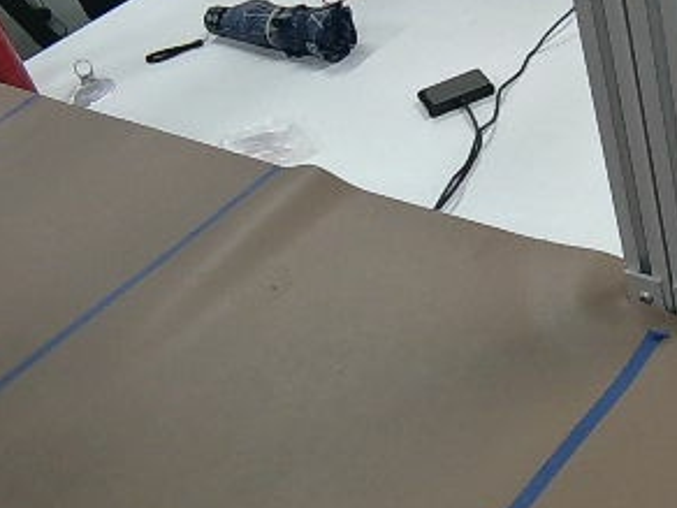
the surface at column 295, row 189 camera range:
86 cm
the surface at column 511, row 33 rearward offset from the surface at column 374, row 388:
55 cm
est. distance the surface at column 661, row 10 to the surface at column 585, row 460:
23 cm
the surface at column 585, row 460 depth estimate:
55 cm
